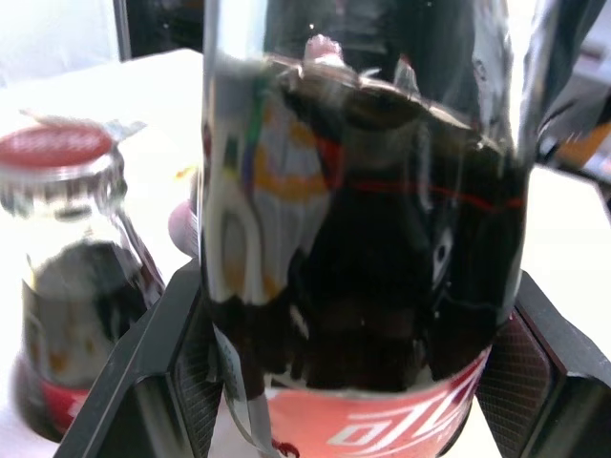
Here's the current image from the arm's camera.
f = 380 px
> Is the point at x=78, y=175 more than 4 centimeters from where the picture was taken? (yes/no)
yes
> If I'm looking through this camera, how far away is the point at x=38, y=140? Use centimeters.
Roughly 10.0 centimeters from the viewpoint.
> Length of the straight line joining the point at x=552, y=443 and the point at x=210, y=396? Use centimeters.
~5.9 centimeters
